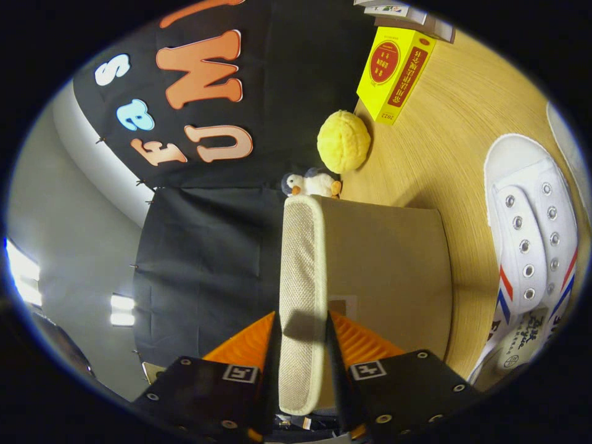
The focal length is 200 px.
The distance between the lens and the small plush duck at [314, 184] is 69.7 centimeters.
The distance between the lens and point [354, 371] is 5.7 centimeters.
The distance between the lens and the yellow knobbly ball at [343, 141] is 40.8 centimeters.
The distance between the lens and the wooden table at [452, 142] is 17.4 centimeters.
